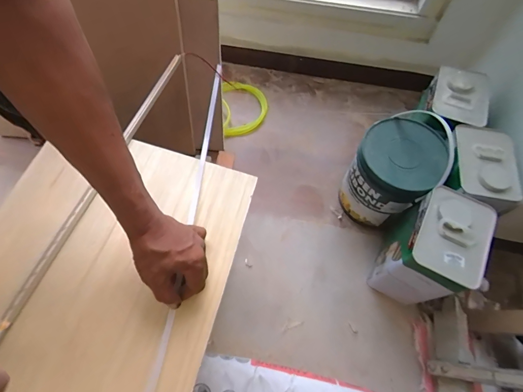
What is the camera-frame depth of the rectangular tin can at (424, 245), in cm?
60.2
